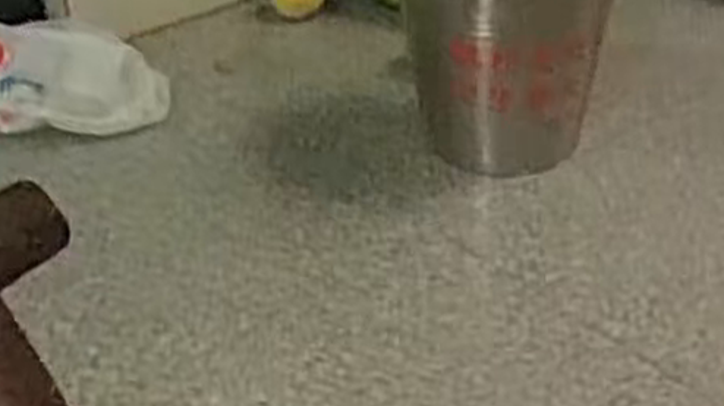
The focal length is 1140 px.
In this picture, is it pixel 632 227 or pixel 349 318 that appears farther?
pixel 632 227

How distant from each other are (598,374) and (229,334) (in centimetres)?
39.6

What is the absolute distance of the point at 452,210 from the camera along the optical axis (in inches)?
55.62

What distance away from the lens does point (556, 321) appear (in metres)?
1.27

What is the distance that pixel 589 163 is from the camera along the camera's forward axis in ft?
4.99

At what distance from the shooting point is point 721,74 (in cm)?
170.7

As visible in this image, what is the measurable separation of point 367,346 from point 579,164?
445 millimetres

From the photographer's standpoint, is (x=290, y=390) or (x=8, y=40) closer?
(x=290, y=390)

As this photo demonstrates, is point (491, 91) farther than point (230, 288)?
Yes

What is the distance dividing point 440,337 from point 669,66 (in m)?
0.66

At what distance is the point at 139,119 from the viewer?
1.48m

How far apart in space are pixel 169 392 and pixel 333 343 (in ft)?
0.59

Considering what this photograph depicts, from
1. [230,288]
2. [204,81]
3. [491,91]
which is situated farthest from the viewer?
[204,81]

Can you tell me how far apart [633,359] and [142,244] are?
571 millimetres

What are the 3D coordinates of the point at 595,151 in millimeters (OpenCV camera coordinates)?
(319, -70, 1540)

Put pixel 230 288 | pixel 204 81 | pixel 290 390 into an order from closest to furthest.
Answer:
1. pixel 290 390
2. pixel 230 288
3. pixel 204 81

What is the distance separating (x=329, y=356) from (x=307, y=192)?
0.29 meters

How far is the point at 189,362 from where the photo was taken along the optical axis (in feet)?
3.94

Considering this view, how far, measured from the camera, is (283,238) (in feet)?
4.57

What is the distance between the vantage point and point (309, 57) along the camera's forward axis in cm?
180.9

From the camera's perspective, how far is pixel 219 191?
4.707 ft

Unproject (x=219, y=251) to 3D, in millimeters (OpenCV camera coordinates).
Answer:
(-168, 57, 1365)

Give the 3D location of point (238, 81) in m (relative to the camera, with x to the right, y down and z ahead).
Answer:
(-0.182, -0.180, 1.692)
